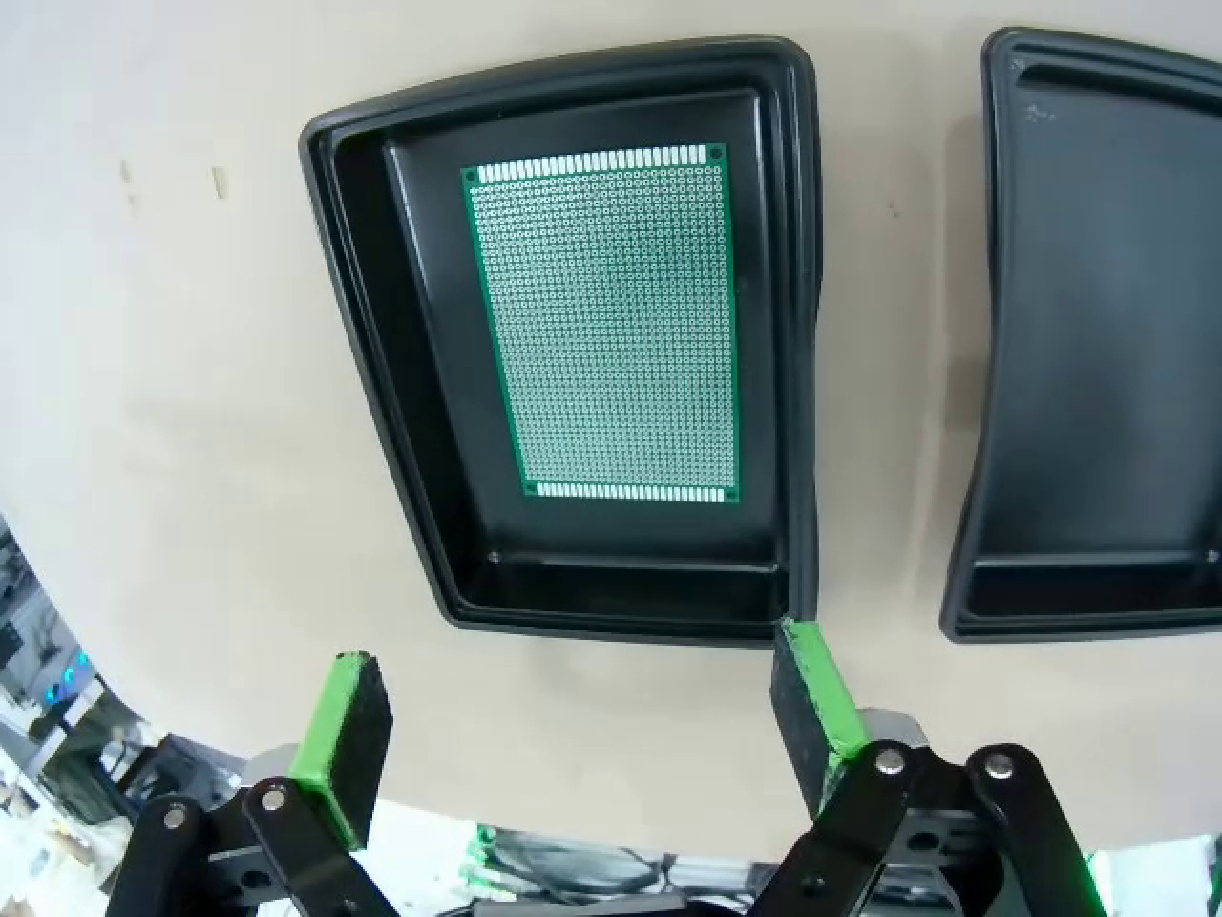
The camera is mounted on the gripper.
How much is the width of the board near [611, 325]?
A. 12.6 cm
B. 20.2 cm
C. 32.6 cm
D. 7.8 cm
=> D
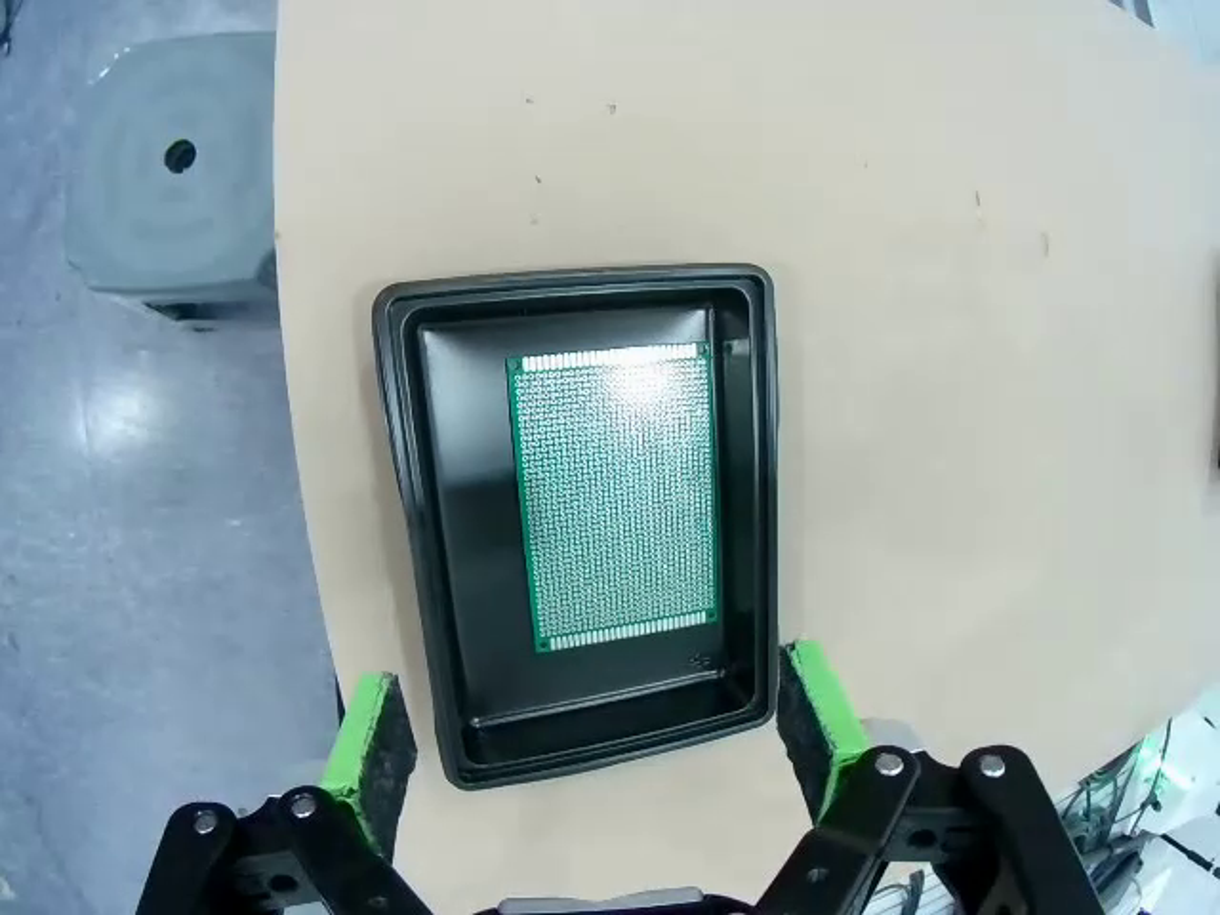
How much is the width of the green board near [616, 494]?
A. 7.9 cm
B. 1.8 cm
C. 3.8 cm
=> A
